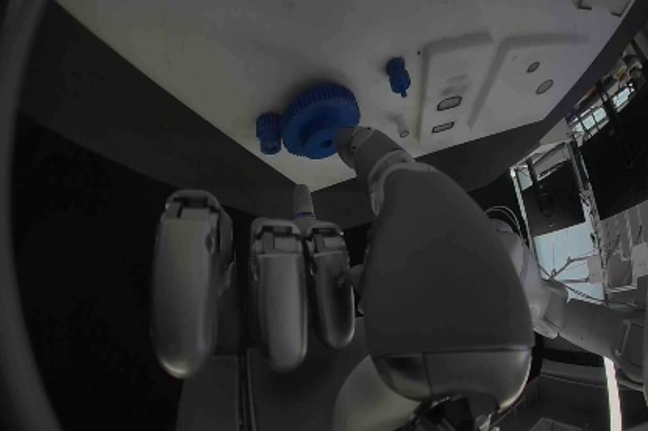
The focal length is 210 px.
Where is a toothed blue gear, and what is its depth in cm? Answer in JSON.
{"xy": [311, 125], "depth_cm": 14.4}
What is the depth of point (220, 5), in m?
0.069
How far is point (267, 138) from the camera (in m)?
0.143
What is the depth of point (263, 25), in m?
0.086
